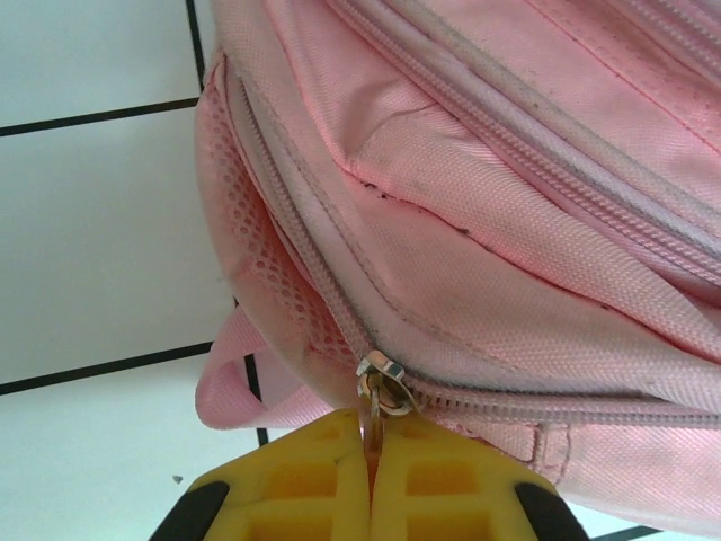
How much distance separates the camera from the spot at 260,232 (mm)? 109 mm
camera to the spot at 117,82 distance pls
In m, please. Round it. 0.18 m
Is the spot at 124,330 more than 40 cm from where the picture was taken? No
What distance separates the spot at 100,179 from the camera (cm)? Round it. 17 cm
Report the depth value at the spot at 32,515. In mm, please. 153 mm
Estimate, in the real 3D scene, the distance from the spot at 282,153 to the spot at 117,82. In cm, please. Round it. 12 cm
